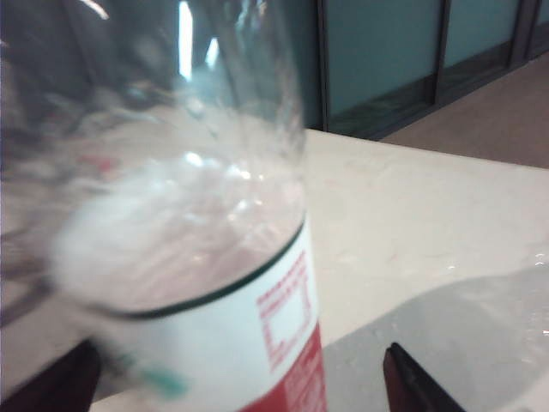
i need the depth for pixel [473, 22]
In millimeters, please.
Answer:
2412
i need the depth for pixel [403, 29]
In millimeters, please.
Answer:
2038
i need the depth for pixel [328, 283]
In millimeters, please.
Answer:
250
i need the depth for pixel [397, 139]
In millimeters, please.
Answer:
2247
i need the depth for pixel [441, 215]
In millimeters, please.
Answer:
294
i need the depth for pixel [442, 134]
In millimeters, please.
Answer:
2234
